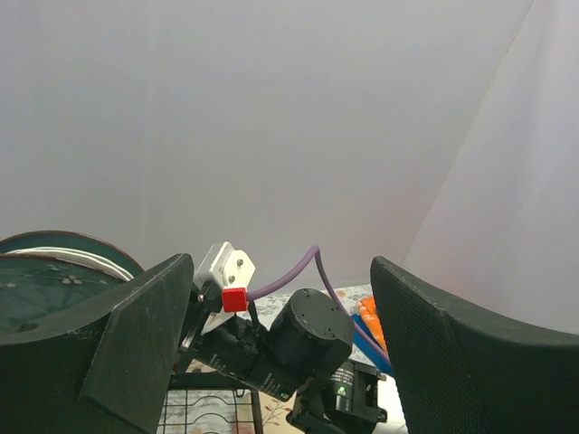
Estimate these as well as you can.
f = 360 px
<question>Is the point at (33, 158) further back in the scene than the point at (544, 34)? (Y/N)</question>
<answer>N</answer>
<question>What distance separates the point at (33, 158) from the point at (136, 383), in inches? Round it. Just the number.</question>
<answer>27</answer>
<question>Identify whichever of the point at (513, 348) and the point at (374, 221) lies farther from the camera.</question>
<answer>point at (374, 221)</answer>
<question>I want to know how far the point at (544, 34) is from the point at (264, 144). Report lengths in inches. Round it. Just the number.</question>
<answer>27</answer>
